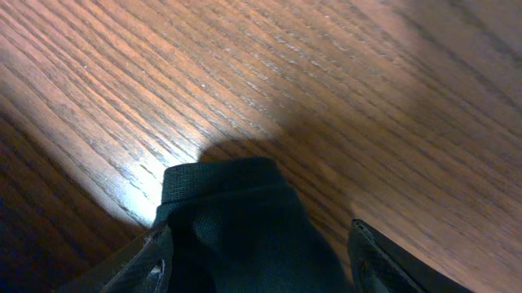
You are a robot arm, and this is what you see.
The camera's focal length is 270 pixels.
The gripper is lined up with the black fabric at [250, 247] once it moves 0.3 cm to the left and 0.8 cm down.
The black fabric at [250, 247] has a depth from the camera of 10.3 cm.
